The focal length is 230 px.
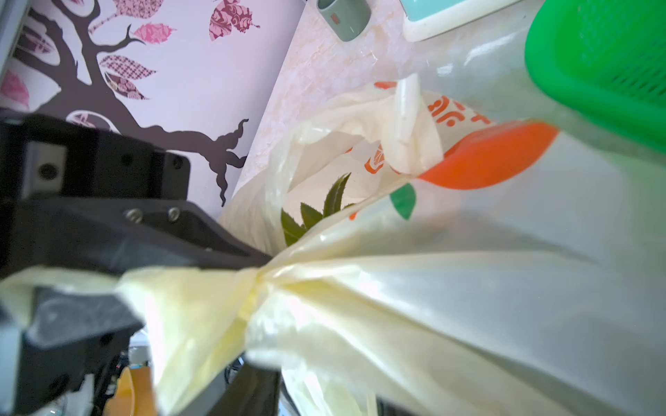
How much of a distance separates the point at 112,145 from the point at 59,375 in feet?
0.308

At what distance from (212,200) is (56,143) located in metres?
0.623

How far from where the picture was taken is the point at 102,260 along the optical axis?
8.6cm

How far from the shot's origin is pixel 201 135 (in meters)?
0.620

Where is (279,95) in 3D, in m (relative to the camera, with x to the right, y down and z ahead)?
(-0.124, -0.267, 0.635)

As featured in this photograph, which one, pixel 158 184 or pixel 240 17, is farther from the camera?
pixel 240 17

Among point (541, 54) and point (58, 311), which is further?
point (541, 54)

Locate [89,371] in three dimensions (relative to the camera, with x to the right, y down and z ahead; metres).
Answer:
(-0.104, 0.071, 0.103)

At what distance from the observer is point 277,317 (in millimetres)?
73

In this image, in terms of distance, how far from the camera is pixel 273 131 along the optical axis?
1.987 ft

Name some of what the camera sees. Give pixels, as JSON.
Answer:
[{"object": "bunched twist", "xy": [259, 277]}]

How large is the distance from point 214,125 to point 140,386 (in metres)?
0.656

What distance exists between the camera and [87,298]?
0.084 m

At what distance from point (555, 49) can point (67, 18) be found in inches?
28.53

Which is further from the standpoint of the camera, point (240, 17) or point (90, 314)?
point (240, 17)

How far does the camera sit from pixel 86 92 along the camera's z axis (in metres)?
0.460

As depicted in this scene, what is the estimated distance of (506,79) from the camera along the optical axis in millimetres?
280

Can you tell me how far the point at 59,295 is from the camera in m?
0.082
